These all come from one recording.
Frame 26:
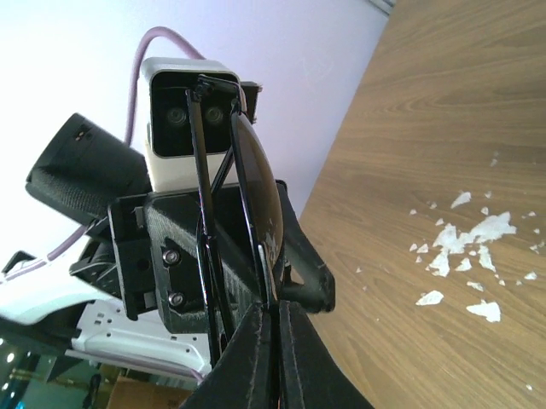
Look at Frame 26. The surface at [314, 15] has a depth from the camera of 0.747 metres.
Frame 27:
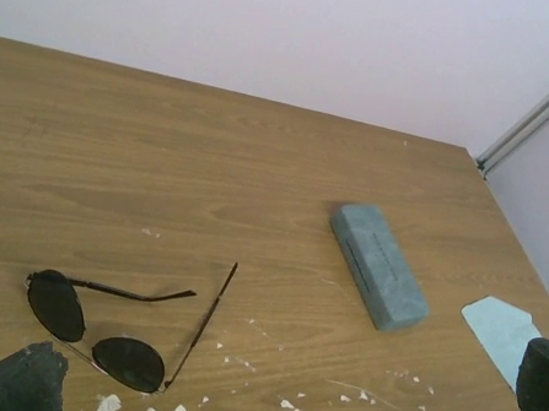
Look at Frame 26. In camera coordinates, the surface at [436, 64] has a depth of 0.527 metres.
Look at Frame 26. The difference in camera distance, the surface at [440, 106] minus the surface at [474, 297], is 0.153 metres.
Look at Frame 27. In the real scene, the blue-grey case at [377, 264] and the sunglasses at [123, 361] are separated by 0.311 metres, point to point.
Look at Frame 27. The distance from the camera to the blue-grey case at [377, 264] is 0.572 metres.
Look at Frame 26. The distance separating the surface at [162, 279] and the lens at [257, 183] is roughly 0.077 metres.
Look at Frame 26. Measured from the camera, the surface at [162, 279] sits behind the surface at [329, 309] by 0.028 metres.
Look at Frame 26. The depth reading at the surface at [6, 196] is 0.652 metres.
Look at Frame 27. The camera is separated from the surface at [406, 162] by 0.805 metres.
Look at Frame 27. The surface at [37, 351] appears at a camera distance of 0.089 metres.
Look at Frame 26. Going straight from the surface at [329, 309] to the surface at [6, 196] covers 0.764 metres.
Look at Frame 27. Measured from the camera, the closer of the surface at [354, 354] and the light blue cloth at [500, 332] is the surface at [354, 354].
